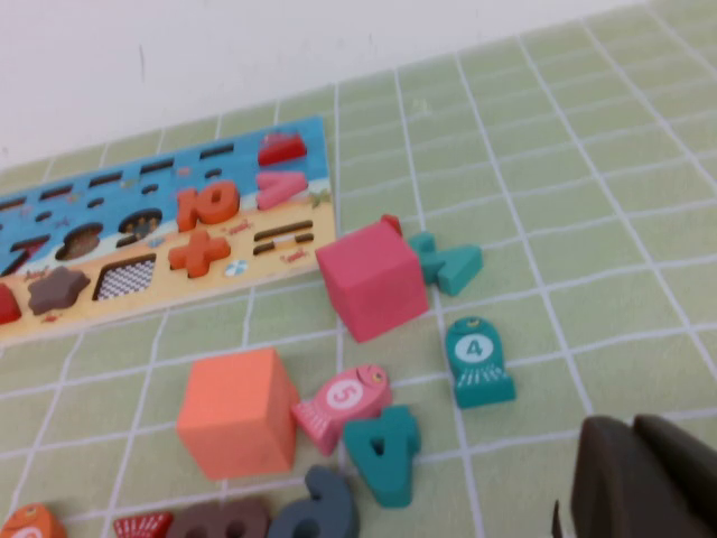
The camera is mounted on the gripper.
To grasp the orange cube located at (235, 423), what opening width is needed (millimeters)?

Something like 44 mm.

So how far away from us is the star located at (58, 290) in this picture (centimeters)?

Approximately 38.7 cm.

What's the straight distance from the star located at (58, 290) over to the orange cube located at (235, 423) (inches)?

approx 7.5 in

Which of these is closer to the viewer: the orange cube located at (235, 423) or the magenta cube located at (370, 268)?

Should be the orange cube.

